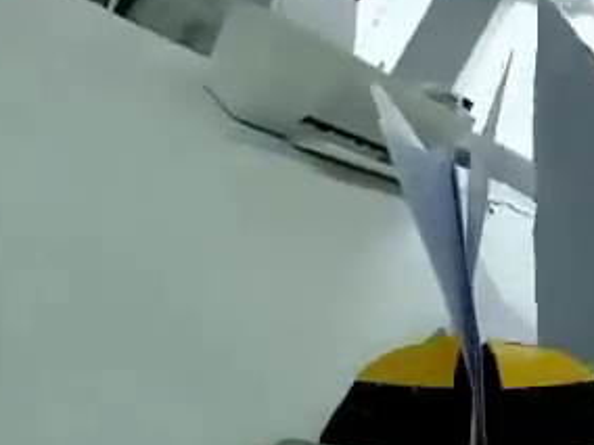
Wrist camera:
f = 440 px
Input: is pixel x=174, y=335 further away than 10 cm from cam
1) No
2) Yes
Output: 2) Yes
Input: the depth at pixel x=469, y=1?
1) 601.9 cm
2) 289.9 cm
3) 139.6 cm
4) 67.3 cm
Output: 2) 289.9 cm
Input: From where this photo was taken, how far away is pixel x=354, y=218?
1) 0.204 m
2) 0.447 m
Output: 2) 0.447 m
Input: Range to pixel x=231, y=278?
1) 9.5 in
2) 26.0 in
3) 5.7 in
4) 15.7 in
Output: 1) 9.5 in
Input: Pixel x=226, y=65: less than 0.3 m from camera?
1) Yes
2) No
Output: 2) No
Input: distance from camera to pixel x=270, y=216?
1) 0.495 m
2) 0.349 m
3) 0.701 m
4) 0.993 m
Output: 2) 0.349 m
